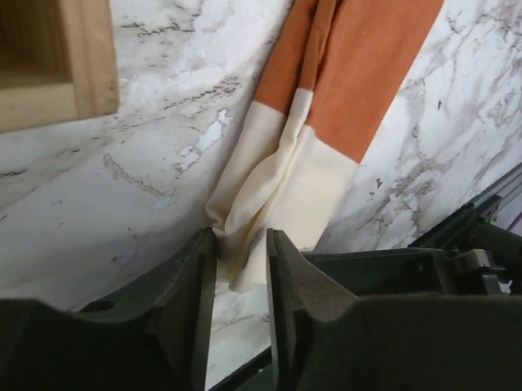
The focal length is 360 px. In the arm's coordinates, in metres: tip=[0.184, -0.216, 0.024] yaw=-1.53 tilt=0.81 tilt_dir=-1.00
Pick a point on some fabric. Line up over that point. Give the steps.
Fabric: pixel (360, 20)
Spot straight below the gripper: (237, 235)
Gap right in the picture ≈ 0.065 m
Gap up in the picture ≈ 0.078 m
Picture right, in the arm's axes = (cos(yaw), sin(yaw)) = (cos(-1.53), sin(-1.53)) = (0.041, -0.999)
Picture up, in the arm's axes = (-sin(yaw), cos(yaw)) = (0.999, 0.041)
Move = gap right * picture right + gap up * picture up = 0.065 * (0.041, -0.999) + 0.078 * (0.999, 0.041) = (0.081, -0.062) m
Goal = tip + move = (0.184, -0.216) + (0.081, -0.062) = (0.265, -0.278) m
Distance to move = sqrt(0.081^2 + (-0.062)^2) = 0.102 m
Lined up before the move (within 0.02 m)? 0.102 >= 0.02, so no
